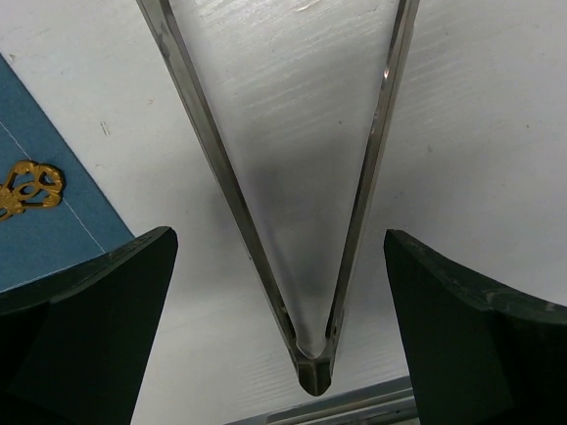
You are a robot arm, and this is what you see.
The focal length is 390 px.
Estimate the straight-line distance from the gripper tips to the blue placemat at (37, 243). Answer in cm. Answer: That's about 13.8 cm.
